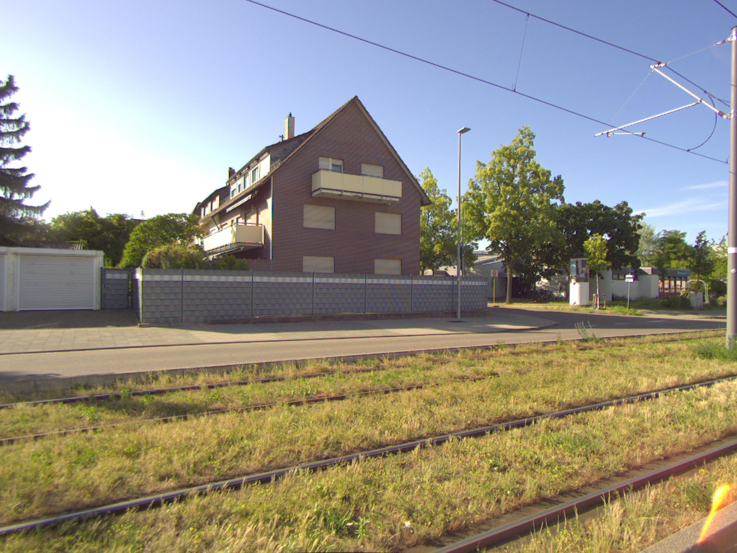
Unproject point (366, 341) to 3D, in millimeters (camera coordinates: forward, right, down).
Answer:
(12642, -70, 1728)

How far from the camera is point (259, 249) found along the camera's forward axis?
2546 cm

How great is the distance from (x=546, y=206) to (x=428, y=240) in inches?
480

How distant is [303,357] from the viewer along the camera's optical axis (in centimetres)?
842

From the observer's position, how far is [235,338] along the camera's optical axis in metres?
12.2

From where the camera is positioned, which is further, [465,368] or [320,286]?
[320,286]

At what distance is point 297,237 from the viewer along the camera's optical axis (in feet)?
81.3

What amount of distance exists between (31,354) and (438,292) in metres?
16.5

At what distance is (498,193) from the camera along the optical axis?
1578 inches

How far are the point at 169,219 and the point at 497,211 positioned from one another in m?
25.6

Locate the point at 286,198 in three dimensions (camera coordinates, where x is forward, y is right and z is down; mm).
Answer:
(24404, -4469, -4060)

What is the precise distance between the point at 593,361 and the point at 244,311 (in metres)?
11.8

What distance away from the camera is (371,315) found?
1965 centimetres

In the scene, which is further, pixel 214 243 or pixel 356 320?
pixel 214 243

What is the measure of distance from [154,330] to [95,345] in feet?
9.58

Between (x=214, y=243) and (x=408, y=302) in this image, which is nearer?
(x=408, y=302)

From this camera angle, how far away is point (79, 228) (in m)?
46.6

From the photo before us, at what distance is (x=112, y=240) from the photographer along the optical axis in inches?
1886

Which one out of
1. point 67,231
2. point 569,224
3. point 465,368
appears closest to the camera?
point 465,368

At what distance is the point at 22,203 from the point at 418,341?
31921 mm

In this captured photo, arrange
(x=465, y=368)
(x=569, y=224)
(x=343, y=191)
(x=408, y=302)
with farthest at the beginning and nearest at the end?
(x=569, y=224) > (x=343, y=191) > (x=408, y=302) > (x=465, y=368)

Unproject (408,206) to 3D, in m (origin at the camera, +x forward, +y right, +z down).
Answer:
(28.60, 2.50, -4.23)

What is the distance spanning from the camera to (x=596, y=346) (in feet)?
38.0
